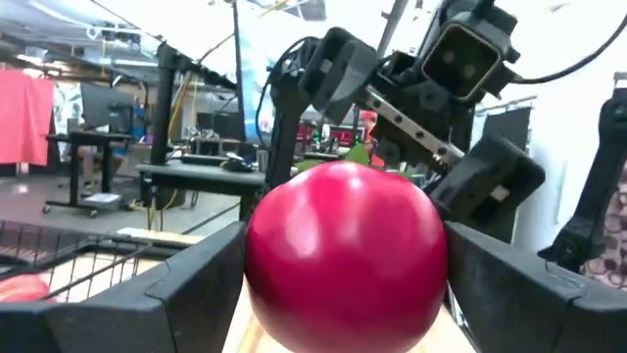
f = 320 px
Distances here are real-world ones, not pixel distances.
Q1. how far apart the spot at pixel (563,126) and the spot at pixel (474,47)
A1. 4196 millimeters

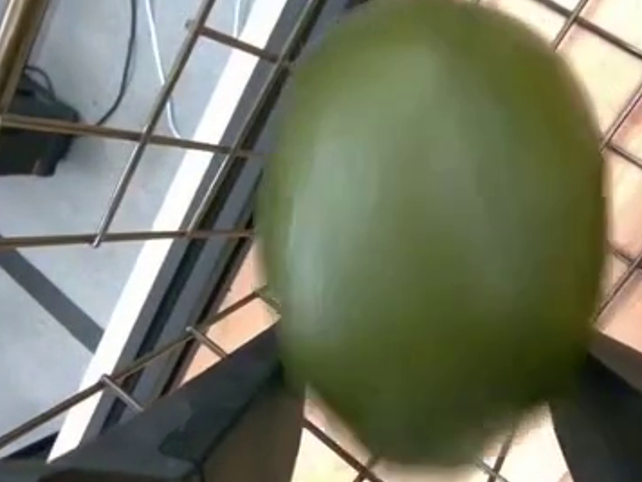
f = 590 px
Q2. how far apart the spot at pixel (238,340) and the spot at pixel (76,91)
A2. 1277 millimeters

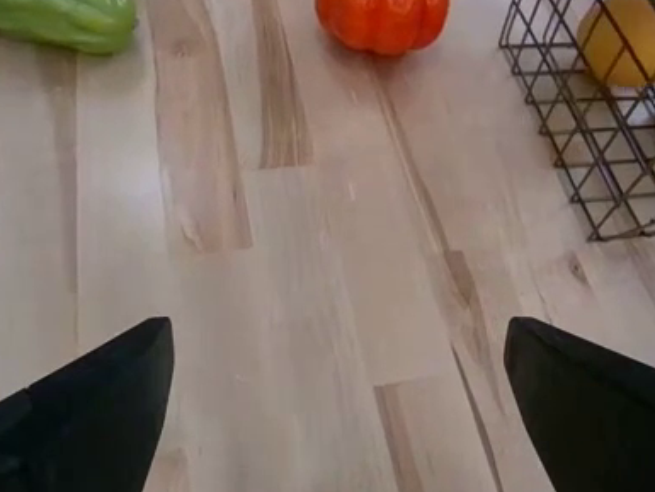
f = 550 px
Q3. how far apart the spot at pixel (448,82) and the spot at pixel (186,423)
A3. 261 millimeters

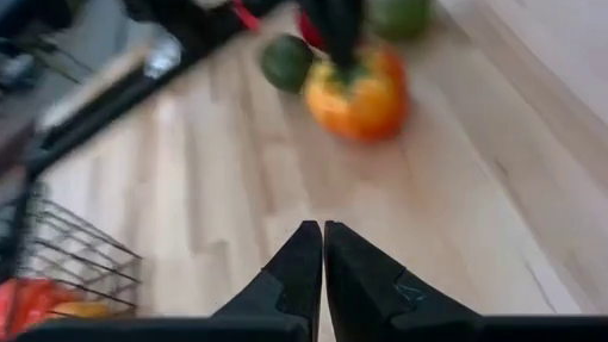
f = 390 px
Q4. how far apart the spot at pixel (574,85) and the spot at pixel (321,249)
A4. 260 millimeters

